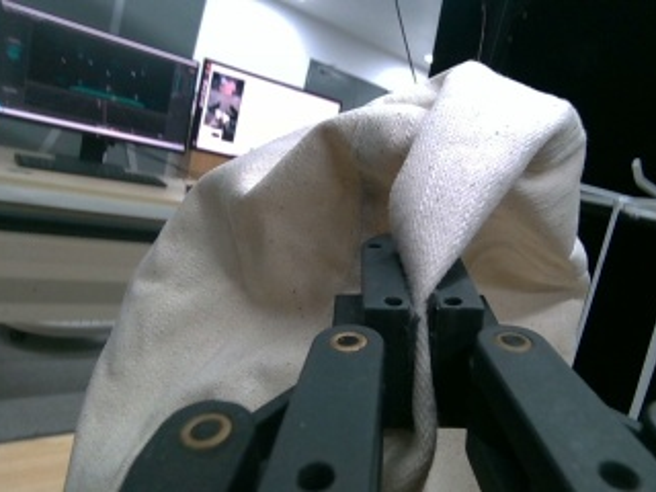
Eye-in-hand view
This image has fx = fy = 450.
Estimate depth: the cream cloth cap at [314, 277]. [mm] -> Its depth is about 140 millimeters.
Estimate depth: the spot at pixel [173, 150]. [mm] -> Its depth is about 1813 millimeters.
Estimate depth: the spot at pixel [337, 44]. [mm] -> Its depth is about 4298 millimeters.
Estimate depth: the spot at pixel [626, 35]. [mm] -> Its depth is about 845 millimeters.
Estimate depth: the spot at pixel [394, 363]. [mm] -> Its depth is about 81 millimeters.
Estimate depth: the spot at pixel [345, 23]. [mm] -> Its depth is about 4244 millimeters.
